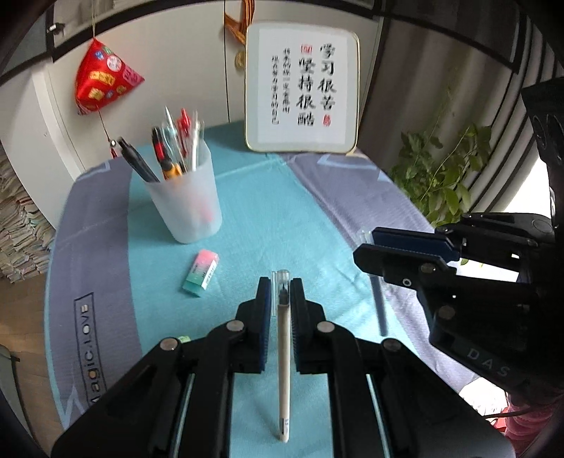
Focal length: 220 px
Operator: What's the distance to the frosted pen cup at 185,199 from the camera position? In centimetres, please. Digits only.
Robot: 18
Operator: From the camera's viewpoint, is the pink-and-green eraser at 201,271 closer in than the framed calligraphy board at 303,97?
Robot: yes
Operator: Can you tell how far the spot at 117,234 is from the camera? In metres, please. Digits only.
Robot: 0.23
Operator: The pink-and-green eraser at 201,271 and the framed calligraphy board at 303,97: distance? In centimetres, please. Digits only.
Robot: 30
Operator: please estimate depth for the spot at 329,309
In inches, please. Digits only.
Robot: 8
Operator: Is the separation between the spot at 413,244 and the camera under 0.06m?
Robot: no
